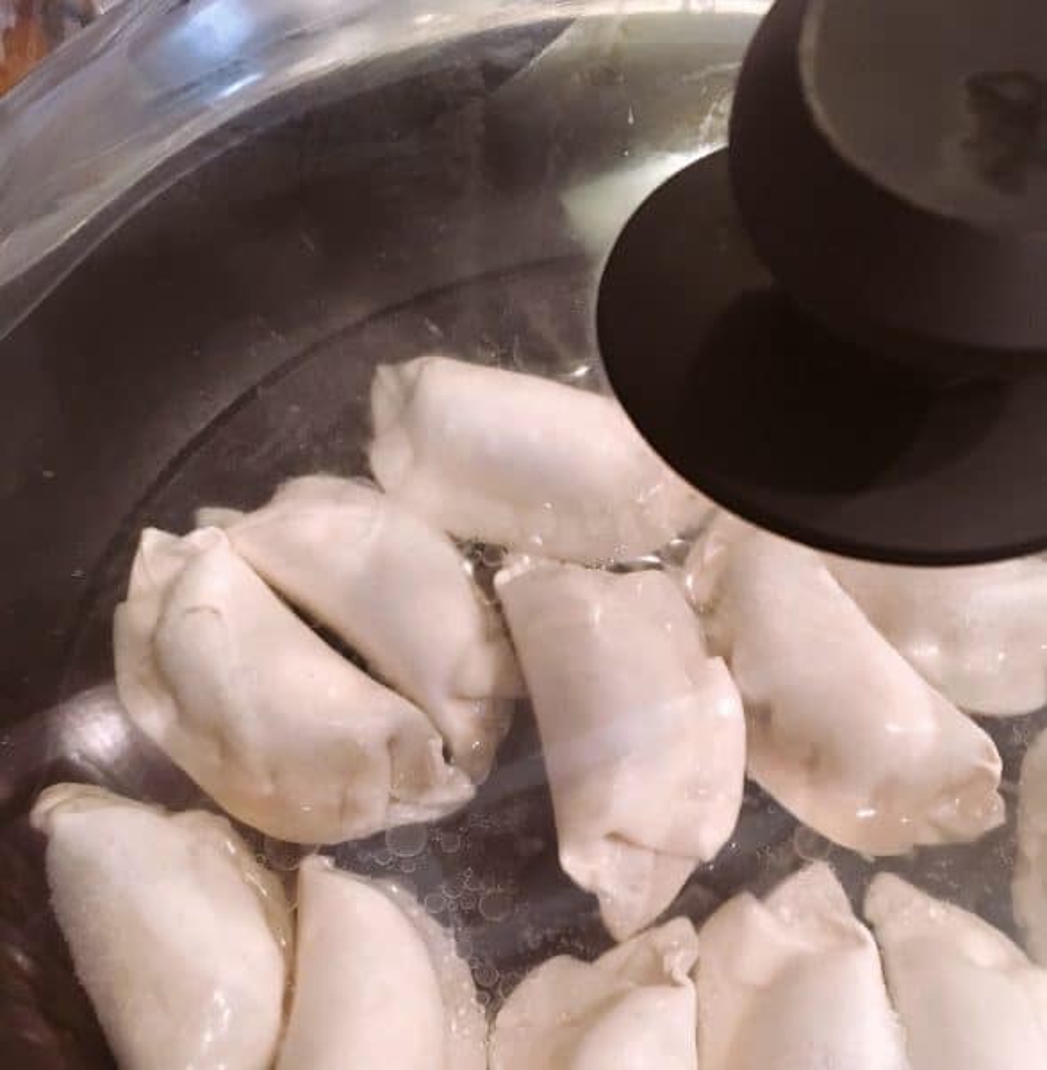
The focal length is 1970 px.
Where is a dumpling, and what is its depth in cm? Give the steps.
Position in the image: (628, 732)
Edges: (582, 567), (667, 903)
Size in pixels = √((667 − 582)² + (903 − 567)²) = 347 px
True size ≈ 7.5 cm
Distance from the camera = focal length × true size / size in pixels = 1970 × 7.5 / 347 = 42.6 cm
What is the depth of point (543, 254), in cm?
49.3
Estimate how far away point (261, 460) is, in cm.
47.0
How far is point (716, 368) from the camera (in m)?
0.325
